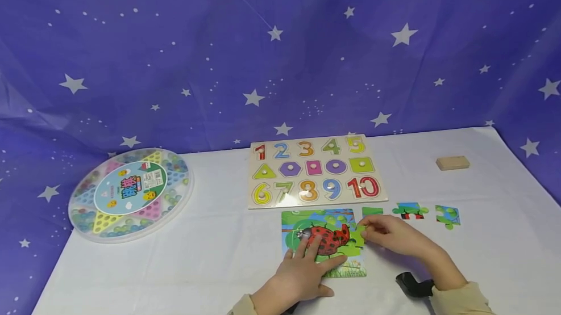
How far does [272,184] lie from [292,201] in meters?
0.067

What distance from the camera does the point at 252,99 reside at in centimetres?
58.8

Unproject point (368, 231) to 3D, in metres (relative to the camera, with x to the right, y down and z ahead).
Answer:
(0.158, 0.147, 0.476)

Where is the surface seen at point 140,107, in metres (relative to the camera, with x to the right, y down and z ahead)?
(-0.310, -0.124, 0.592)

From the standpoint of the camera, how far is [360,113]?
2.158 ft

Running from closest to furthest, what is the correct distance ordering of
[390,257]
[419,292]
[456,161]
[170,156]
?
[419,292], [390,257], [456,161], [170,156]

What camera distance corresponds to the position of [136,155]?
2.250ft

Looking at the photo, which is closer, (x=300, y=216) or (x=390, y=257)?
(x=390, y=257)

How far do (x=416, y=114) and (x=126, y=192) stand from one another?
0.713m

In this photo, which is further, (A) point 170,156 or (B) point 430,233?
(A) point 170,156

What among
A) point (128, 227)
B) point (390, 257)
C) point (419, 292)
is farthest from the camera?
point (128, 227)

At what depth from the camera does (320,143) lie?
0.685 meters

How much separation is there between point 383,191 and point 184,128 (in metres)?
0.496

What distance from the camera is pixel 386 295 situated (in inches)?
16.88

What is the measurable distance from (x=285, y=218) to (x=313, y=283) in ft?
0.585

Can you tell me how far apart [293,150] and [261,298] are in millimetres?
403

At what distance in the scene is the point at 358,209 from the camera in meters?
0.546

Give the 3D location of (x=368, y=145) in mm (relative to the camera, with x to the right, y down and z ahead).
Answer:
(218, -32, 672)

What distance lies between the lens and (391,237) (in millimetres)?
425

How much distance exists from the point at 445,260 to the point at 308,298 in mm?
206

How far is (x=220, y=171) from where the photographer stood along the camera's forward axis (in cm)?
63.6

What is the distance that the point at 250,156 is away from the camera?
0.669 m

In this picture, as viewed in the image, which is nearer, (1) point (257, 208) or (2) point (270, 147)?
(1) point (257, 208)
